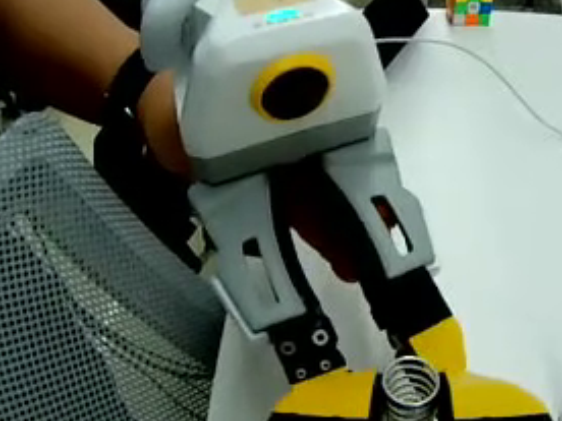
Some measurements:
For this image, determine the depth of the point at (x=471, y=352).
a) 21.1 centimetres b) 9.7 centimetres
a) 21.1 centimetres

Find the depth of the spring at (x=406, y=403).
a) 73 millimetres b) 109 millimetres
b) 109 millimetres

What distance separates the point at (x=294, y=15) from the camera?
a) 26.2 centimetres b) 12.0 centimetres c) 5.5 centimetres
b) 12.0 centimetres

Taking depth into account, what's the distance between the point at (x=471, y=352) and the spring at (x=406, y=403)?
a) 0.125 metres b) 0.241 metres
a) 0.125 metres

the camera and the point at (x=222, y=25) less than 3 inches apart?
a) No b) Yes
a) No

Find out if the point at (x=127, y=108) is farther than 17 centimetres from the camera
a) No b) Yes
b) Yes

